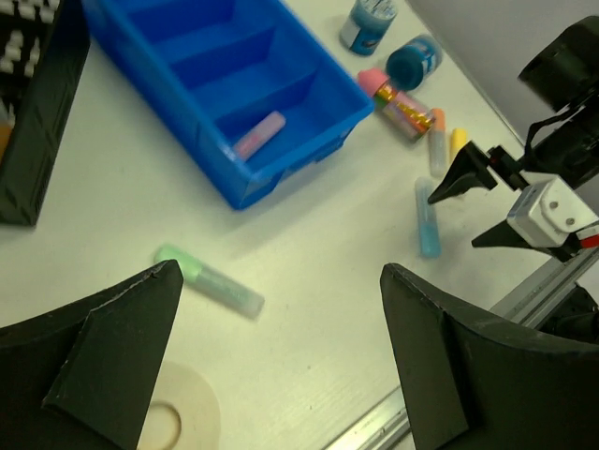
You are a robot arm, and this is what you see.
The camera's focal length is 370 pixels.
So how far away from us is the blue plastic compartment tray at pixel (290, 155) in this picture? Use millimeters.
About 365 millimeters
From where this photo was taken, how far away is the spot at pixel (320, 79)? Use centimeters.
About 46.0 centimeters
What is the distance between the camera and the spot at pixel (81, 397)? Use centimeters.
About 8.3 centimeters
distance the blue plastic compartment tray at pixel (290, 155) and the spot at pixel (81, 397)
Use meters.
About 0.306 meters
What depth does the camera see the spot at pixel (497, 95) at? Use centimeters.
About 68.8 centimeters
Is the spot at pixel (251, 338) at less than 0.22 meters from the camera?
Nope
